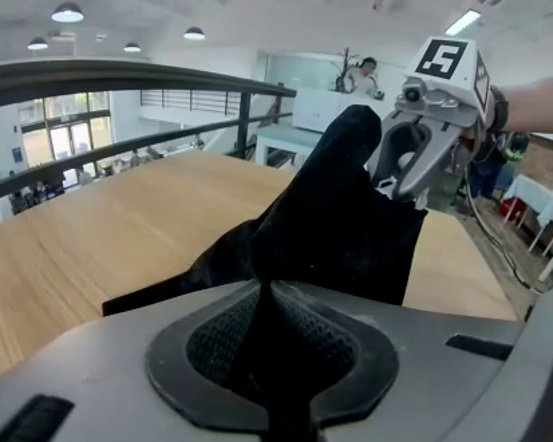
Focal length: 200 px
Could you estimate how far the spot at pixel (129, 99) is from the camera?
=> 5.06m
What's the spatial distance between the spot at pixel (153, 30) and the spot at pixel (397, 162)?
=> 8.13m
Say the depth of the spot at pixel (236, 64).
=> 4.53m
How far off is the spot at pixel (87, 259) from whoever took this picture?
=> 0.20m
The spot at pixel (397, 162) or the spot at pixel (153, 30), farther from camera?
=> The spot at pixel (153, 30)
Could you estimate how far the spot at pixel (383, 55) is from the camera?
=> 3.59m
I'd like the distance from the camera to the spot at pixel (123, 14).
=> 2.72m
